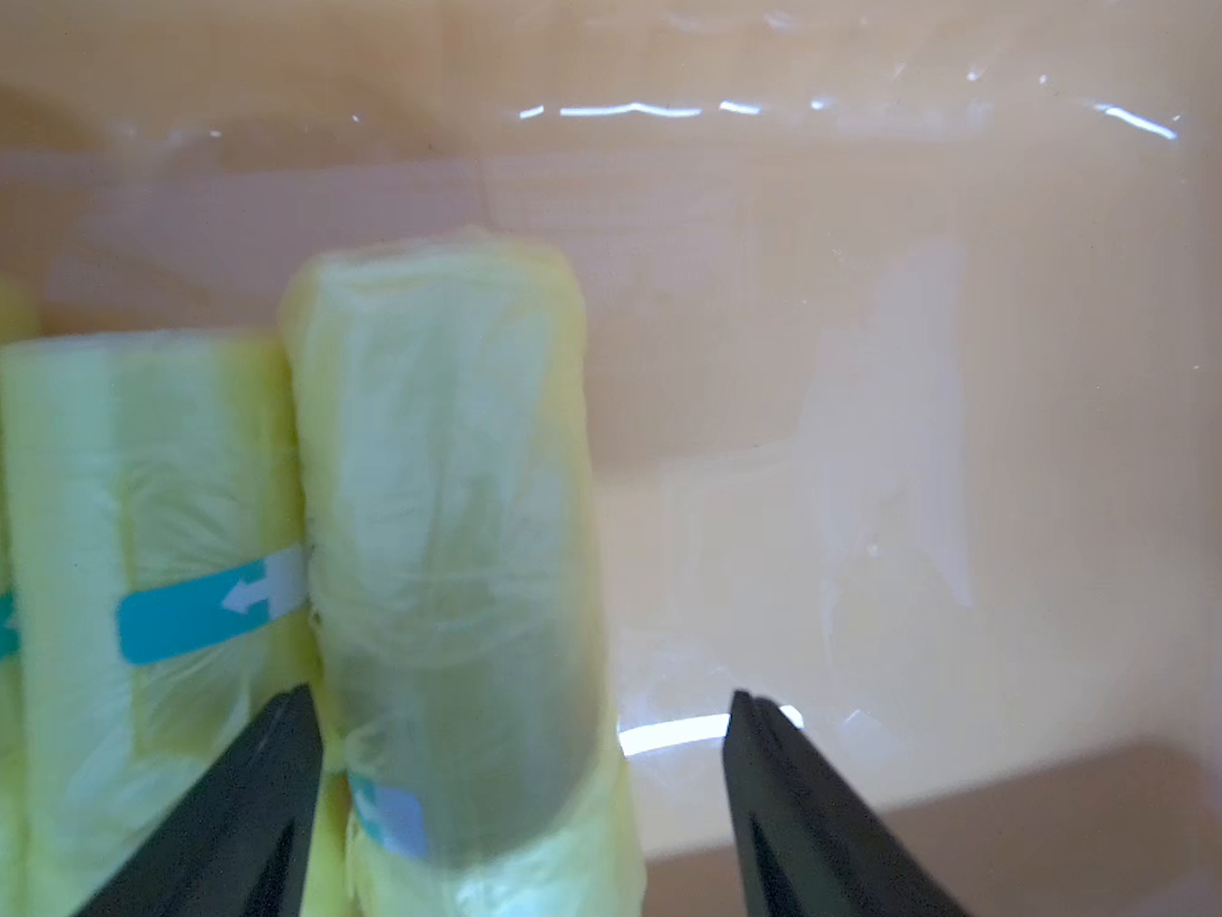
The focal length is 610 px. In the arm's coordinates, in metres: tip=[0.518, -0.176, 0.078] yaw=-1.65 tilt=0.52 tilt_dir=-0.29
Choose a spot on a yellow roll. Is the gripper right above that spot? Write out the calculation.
Yellow roll: pixel (434, 335)
Going straight down, the gripper lands at: (549, 732)
Gap right in the image ≈ -0.018 m
Gap up in the image ≈ 0.057 m
Image right, in the arm's axes = (cos(yaw), sin(yaw)) = (cos(-1.65), sin(-1.65)) = (-0.079, -0.997)
Image up, in the arm's axes = (-sin(yaw), cos(yaw)) = (0.997, -0.079)
Move = gap right × image right + gap up × image up = -0.018 × (-0.079, -0.997) + 0.057 × (0.997, -0.079) = (0.058, 0.013) m
New position = tip + move = (0.518, -0.176) + (0.058, 0.013) = (0.576, -0.163) m
Length of the move = √(0.058² + 0.013²) = 0.059 m
Lined up (within 0.02 m)? 0.059 ≥ 0.02, so no
